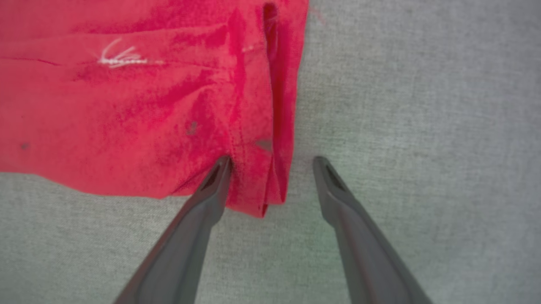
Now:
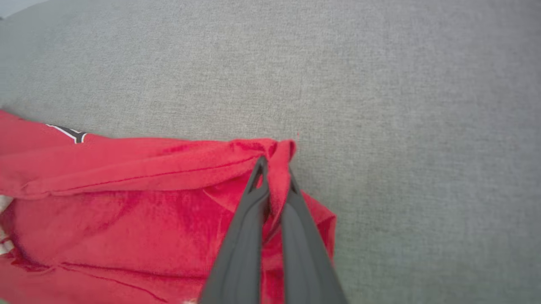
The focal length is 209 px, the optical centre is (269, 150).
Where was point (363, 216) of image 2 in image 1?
[401, 140]
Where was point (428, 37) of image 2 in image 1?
out of view
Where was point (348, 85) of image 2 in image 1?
out of view
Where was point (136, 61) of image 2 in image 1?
out of view
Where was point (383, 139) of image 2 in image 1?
[437, 34]
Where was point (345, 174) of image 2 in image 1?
[384, 83]
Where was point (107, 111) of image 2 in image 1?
out of view
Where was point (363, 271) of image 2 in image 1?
[394, 203]
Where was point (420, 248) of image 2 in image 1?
[458, 174]
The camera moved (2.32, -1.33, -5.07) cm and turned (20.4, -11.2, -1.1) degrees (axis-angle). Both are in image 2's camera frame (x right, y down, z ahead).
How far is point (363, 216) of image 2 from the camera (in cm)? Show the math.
Same point in image 1: (401, 140)
Lens distortion: small
With the camera's turn undone = (401, 140) rotated by (-20.4, 11.2, 1.1) degrees = (477, 225)
Shift in x = 477 - 363 = 114 px
Pixels from centre = 477 - 269 = 208 px
Depth = (focal length * move right - pixels from centre * move ahead) / shift = (209 * 2.32 - 208 * (-5.07)) / 114 = (484.88 - (-1054.56)) / 114 = 1539.44 / 114 = 13.5 cm
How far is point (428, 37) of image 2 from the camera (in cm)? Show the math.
Same point in image 1: out of view, so can't triangulate
Estimated depth: about 16.7 cm
